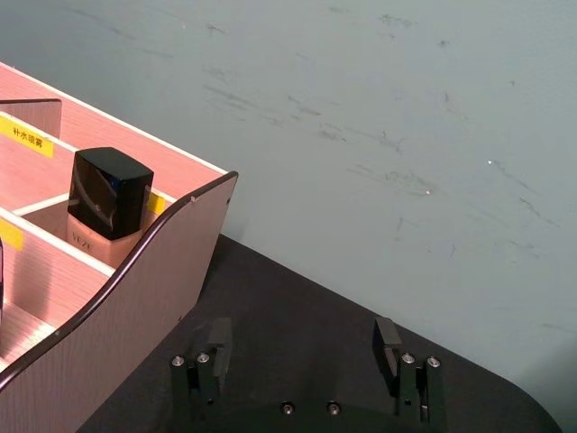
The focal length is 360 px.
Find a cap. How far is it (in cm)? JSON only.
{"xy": [111, 184], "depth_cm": 18.8}
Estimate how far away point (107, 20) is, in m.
0.413
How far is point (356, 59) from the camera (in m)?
0.345
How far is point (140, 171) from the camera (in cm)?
20.0
